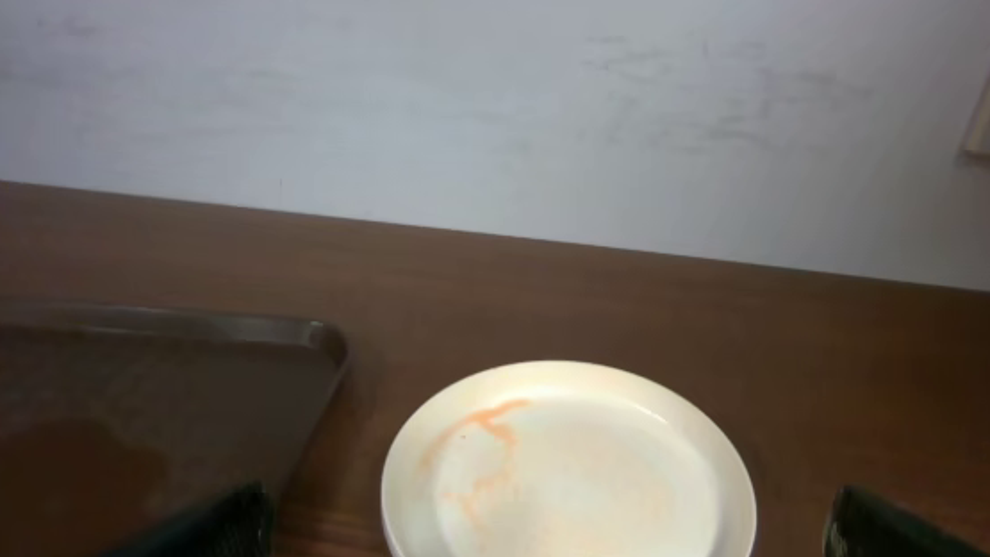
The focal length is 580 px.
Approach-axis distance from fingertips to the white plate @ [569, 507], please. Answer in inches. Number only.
6.2
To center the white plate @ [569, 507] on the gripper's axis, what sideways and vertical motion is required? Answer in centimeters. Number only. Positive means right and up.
(+1.1, -15.4)
